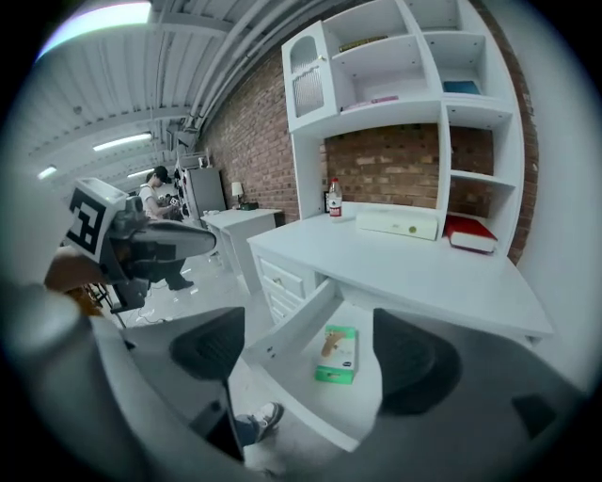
### What is the depth value of pixel (189,290) (mm)?
1420mm

### Measured from the camera, is pixel (297,263) farther than pixel (355,318)? Yes or no?
yes

### Range to pixel (340,131) (mm)?
693mm

### Can you tell if pixel (323,216) is closer to the camera than pixel (212,207)? Yes or no?
yes

### Taking 300mm as the threshold, is pixel (416,205) beyond it from the camera? Yes or no?
yes

